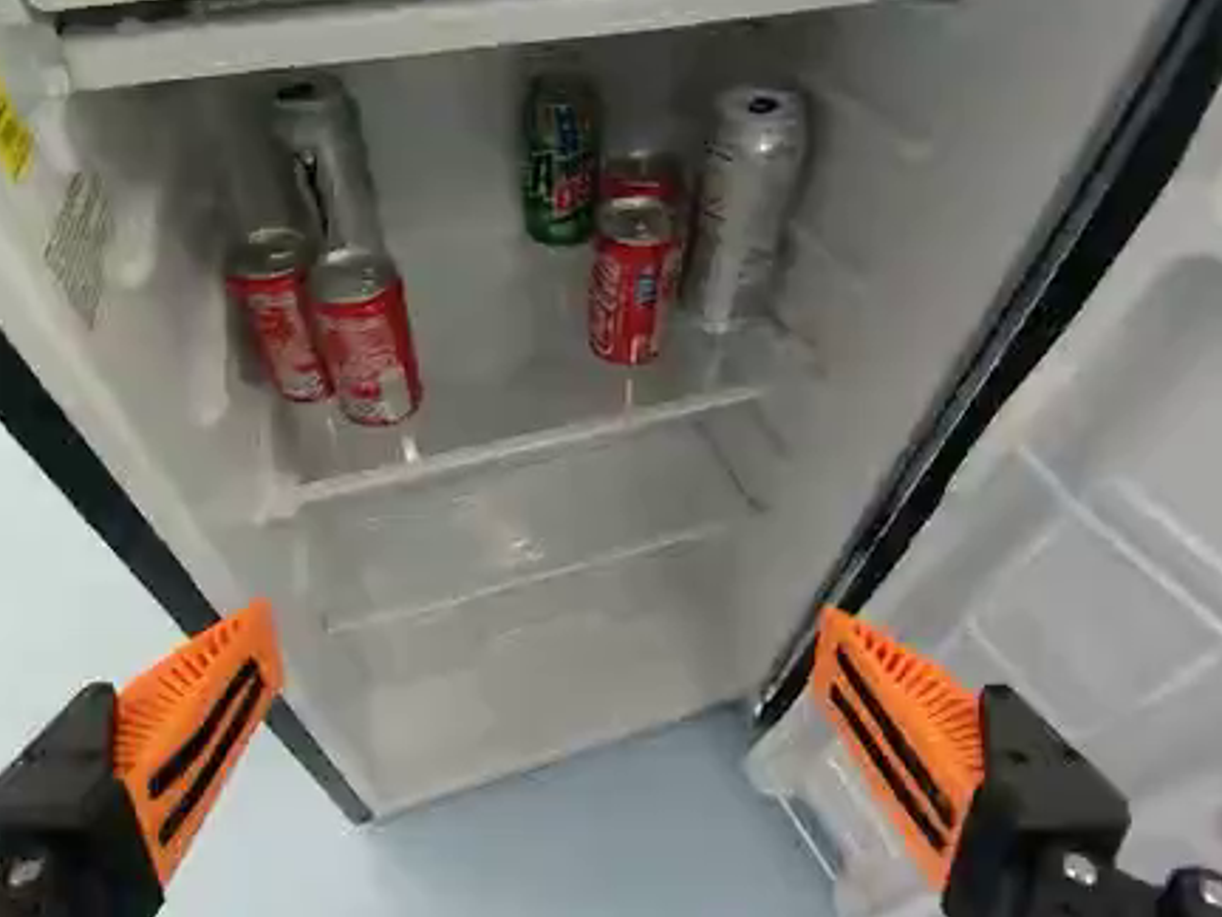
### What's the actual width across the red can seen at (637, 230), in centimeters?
Something like 5 centimeters.

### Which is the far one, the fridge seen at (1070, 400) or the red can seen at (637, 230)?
That would be the red can.

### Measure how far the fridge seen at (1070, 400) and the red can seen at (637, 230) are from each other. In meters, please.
0.26 meters

